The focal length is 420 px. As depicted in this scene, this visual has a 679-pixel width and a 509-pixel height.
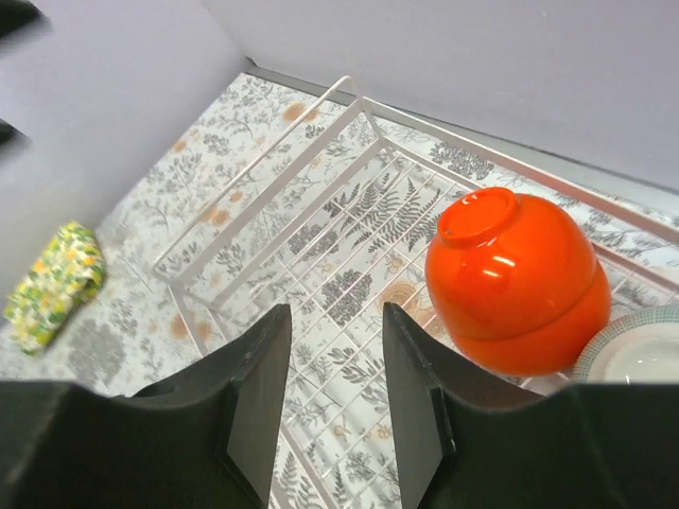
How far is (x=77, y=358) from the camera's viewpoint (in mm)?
593

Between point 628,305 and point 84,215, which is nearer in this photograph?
point 628,305

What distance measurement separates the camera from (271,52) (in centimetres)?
71.8

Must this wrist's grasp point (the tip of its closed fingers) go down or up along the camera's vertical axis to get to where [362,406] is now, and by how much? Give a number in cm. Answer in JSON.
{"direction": "down", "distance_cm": 10.9}

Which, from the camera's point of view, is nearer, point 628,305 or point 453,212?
point 453,212

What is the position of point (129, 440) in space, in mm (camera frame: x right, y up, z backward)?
(-22, -19, -43)

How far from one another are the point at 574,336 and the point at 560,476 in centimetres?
24.5

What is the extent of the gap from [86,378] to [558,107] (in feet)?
2.124

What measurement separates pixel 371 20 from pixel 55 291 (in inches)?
24.17

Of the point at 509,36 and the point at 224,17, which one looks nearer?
the point at 509,36

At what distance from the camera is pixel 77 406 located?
0.035 metres

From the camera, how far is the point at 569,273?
0.790 ft

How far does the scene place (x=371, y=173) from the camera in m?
0.499

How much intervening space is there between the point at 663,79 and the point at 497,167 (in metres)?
0.152

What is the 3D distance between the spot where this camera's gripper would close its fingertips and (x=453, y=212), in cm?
16.2

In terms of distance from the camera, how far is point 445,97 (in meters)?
0.474

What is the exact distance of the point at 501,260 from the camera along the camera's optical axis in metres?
0.246

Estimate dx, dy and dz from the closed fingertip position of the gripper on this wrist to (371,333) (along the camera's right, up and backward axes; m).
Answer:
(0.031, -0.051, -0.244)

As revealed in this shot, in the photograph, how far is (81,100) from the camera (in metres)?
0.703

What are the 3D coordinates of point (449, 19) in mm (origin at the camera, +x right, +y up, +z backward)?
(100, 220, -379)

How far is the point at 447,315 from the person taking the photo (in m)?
0.277

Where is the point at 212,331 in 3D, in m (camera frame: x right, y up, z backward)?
(-0.151, -0.086, -0.494)

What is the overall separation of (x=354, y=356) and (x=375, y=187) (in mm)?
201

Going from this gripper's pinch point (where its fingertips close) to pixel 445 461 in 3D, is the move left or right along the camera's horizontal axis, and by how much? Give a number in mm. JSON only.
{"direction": "right", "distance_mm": 17}

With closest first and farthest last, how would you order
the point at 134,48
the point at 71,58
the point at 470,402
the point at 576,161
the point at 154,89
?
the point at 470,402 < the point at 576,161 < the point at 71,58 < the point at 134,48 < the point at 154,89

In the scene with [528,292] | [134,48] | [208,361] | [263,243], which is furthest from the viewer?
[134,48]

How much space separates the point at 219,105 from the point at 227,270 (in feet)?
1.304
